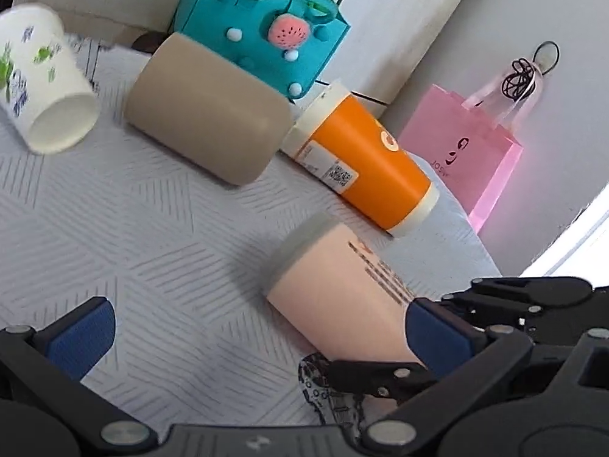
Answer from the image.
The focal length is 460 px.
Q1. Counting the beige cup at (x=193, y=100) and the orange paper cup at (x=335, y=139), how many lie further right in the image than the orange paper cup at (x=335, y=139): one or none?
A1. None.

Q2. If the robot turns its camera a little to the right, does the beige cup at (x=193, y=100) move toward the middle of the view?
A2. No.

